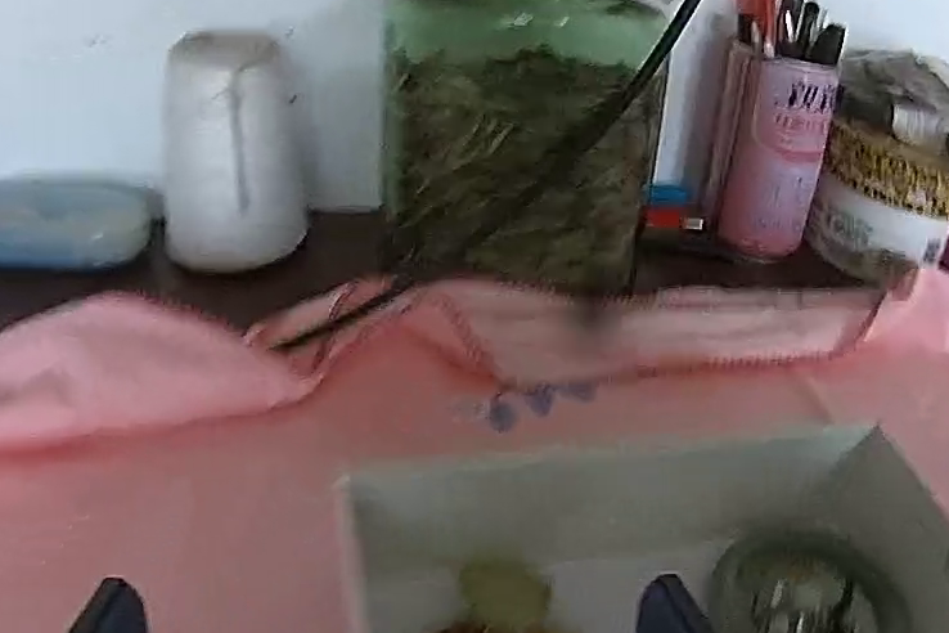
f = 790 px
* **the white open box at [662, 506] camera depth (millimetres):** 240
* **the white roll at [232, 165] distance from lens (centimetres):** 36.6
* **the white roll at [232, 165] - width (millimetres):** 71
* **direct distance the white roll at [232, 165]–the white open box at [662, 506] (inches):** 9.9
